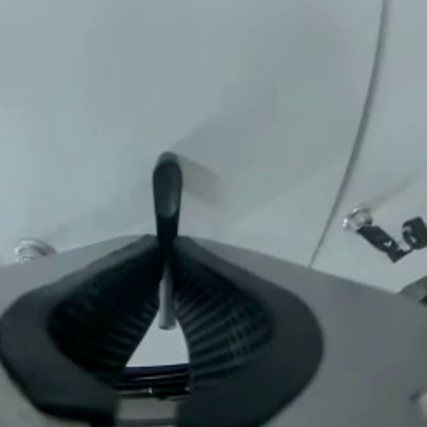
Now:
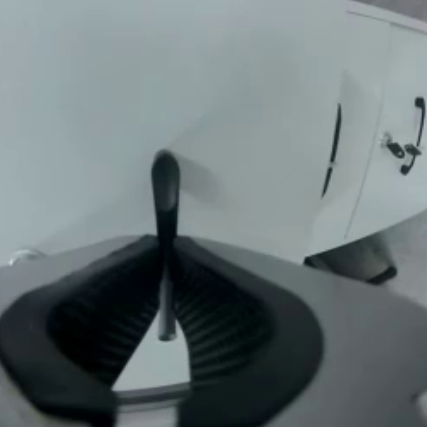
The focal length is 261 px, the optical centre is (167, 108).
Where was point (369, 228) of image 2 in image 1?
out of view
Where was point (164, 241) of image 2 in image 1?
on the gripper
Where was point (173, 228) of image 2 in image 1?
on the gripper
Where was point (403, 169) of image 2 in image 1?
out of view
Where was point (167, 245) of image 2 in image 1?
on the gripper
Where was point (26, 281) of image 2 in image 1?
on the gripper
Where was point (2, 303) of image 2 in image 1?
on the gripper
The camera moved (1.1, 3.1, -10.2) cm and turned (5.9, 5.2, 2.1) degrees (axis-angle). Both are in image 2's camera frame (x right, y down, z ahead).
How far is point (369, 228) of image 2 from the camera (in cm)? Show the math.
Same point in image 1: out of view, so can't triangulate
Depth ≈ 33.3 cm
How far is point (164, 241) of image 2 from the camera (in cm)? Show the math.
Same point in image 1: it moves with the camera, so can't triangulate
Depth ≈ 9.8 cm
